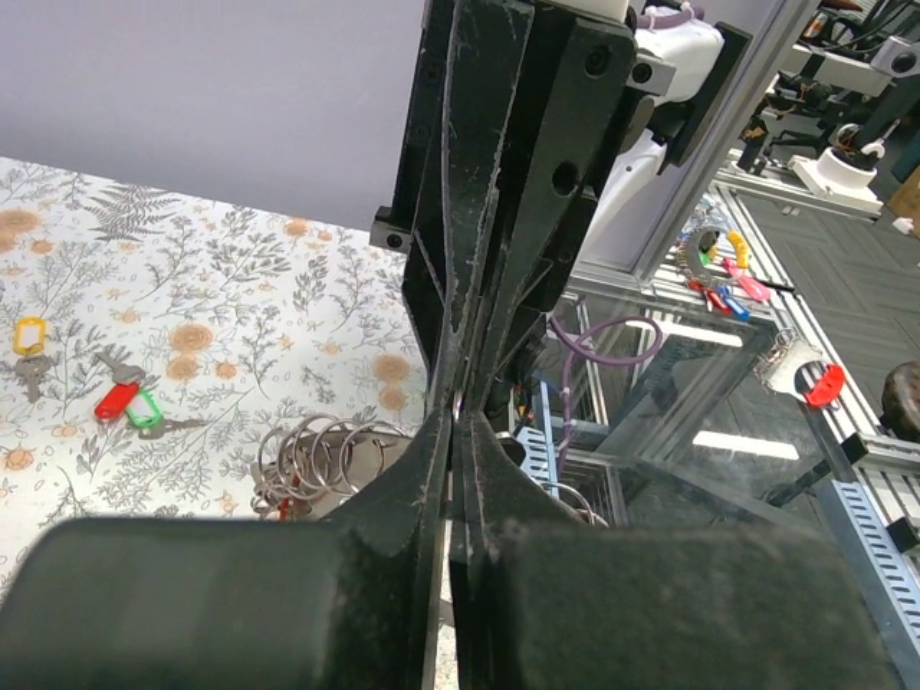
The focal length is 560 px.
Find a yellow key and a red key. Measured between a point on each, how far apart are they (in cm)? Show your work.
Yellow key: at (30, 329), depth ≈ 51.8 cm
Red key: at (112, 406), depth ≈ 47.9 cm
Offset across the image ≈ 12.2 cm
Depth offset = 51.8 − 47.9 = 3.9 cm
Straight-line distance = √(offset across the image² + depth offset²) = √(12.2² + 3.9²) = 12.8 cm
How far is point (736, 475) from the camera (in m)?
0.60
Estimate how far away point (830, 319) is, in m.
2.48
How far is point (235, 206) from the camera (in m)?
0.72
